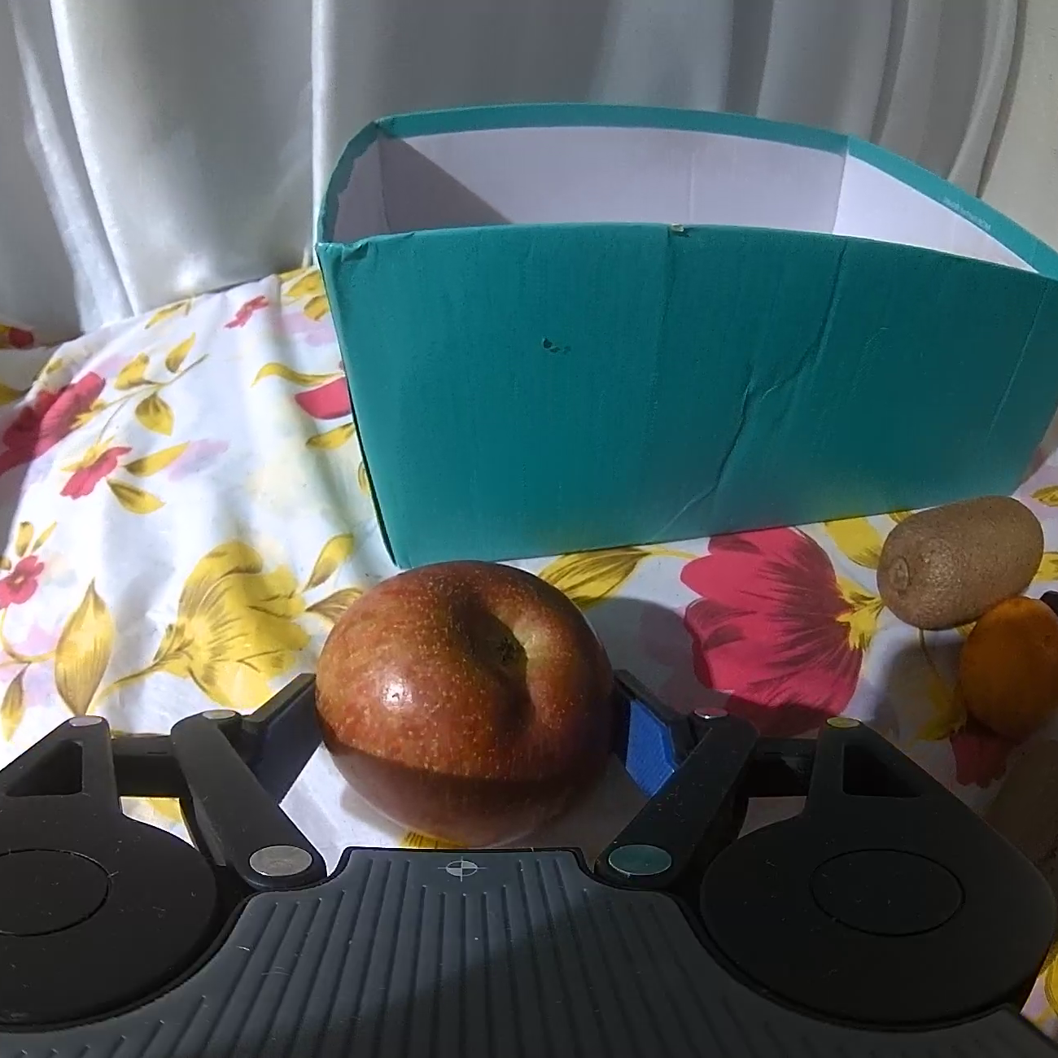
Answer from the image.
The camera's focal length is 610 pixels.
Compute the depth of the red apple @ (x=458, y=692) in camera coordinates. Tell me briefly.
In this image, the depth of the red apple @ (x=458, y=692) is roughly 10.4 centimeters.

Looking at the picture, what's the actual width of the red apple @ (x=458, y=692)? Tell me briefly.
The red apple @ (x=458, y=692) is approximately 5.6 centimeters in width.

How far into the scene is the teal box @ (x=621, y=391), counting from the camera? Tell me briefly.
The distance from the camera to the teal box @ (x=621, y=391) is 14.4 centimeters.

